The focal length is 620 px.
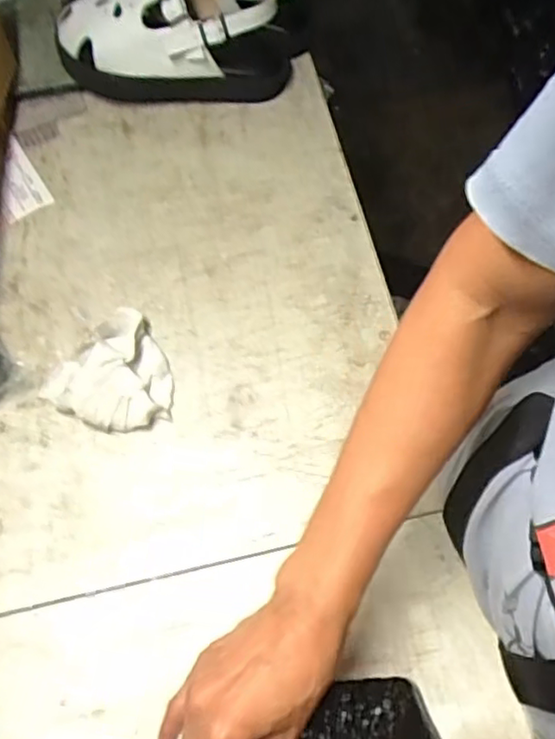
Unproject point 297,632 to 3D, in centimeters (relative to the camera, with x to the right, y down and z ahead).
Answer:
(1.1, 14.4, 34.7)

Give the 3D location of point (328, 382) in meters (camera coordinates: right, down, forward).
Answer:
(0.044, 0.011, 0.531)

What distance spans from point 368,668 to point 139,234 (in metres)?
0.43

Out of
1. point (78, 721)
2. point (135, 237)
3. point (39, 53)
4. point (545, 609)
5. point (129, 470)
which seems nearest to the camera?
point (545, 609)

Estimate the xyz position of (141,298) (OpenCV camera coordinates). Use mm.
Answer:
(-124, -66, 570)

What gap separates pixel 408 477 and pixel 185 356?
10.82 inches

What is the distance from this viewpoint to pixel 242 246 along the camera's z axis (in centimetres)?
59.1

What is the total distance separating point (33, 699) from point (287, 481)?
0.23 m

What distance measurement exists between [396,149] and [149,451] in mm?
1252

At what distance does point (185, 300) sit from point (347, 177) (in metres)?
0.20

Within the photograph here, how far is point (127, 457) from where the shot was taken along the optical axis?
518 mm

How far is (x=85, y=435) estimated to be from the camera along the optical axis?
526 mm

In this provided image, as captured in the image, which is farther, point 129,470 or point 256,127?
point 256,127

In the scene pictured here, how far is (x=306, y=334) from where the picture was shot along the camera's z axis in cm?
55.0

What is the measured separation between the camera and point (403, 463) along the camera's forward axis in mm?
332

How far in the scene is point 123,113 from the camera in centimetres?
65.4

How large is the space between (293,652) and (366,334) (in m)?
0.28

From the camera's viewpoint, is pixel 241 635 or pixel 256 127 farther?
pixel 256 127

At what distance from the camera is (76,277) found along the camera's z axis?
0.59 metres

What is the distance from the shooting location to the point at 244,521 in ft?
1.62

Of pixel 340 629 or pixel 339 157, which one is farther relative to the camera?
pixel 339 157

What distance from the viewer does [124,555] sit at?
1.597ft

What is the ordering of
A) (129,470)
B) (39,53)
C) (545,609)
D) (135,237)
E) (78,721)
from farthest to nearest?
(39,53)
(135,237)
(129,470)
(78,721)
(545,609)
